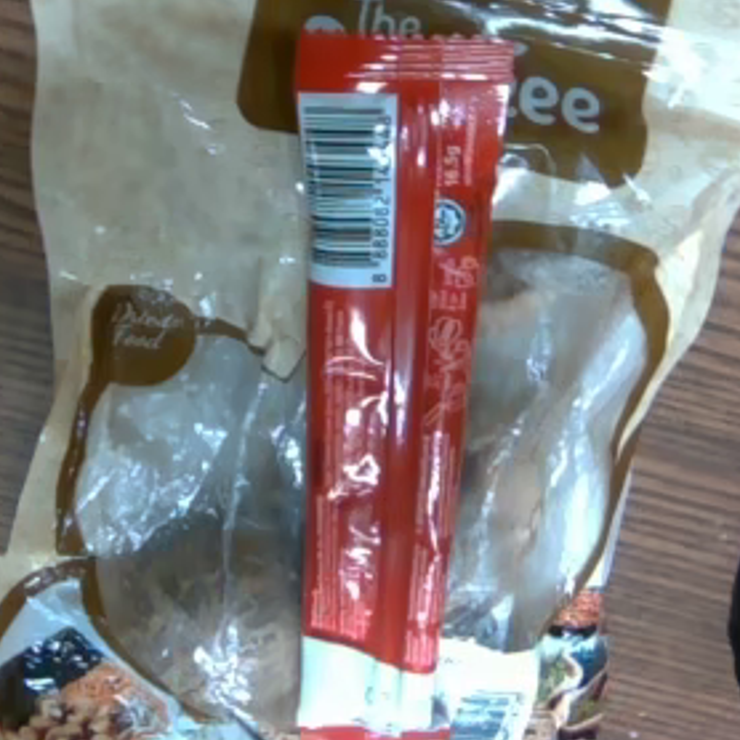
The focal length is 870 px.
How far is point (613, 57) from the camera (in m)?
0.147
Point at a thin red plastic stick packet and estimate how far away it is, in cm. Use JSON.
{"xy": [403, 99], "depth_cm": 13.6}
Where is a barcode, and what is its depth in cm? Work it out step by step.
Position in the image: (344, 118)
Opposite edges: (347, 94), (347, 286)
Size in the image = 286 - 94 = 192 px
Physical size ≈ 3.2 cm
Depth = focal length · physical size / size in the image = 870 · 3.2 / 192 = 14.5 cm
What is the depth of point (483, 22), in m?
0.146
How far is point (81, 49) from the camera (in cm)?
16.0
